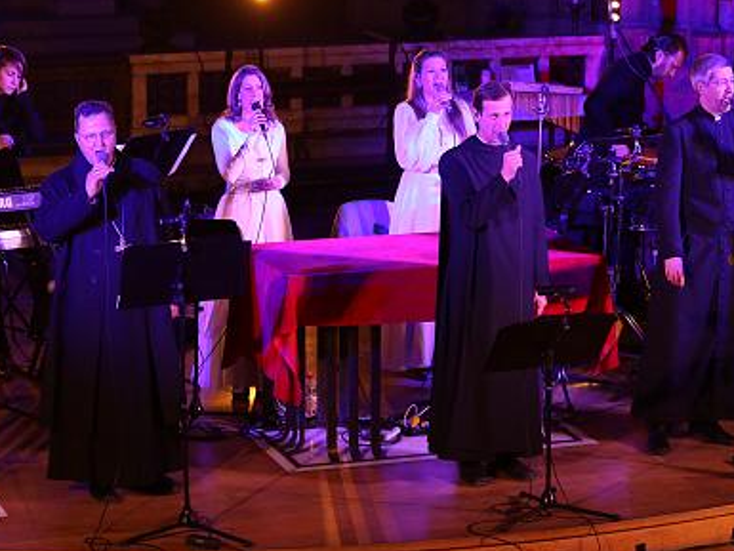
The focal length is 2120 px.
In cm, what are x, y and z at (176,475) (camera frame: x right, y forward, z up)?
(-89, 992, -94)

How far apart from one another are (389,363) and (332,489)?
1.86 m

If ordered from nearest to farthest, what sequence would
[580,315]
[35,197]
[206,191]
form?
[580,315] → [35,197] → [206,191]

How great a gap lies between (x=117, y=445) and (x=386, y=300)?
5.03ft

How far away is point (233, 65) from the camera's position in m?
17.7

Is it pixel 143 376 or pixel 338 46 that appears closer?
pixel 143 376

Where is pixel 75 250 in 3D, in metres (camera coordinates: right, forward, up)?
(-1.28, 9.25, 0.11)

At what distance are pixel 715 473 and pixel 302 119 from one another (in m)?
8.41

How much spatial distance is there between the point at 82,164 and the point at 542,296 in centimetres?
213

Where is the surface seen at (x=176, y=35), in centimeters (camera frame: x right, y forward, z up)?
(-195, 2159, 246)

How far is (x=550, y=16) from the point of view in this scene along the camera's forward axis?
21873mm

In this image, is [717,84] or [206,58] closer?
[717,84]

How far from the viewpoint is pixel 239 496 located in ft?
31.4

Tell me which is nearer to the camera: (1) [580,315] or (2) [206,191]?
(1) [580,315]

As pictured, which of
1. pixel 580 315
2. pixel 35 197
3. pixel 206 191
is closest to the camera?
pixel 580 315

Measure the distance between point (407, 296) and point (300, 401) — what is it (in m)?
0.72

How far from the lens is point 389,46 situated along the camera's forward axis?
1808 cm

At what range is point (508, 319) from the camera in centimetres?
953

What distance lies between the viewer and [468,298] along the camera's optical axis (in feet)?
31.3

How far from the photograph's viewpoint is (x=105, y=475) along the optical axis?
370 inches

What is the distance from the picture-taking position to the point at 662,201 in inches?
400

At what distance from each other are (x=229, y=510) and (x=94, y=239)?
134cm

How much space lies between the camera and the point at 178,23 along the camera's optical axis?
75.0 ft
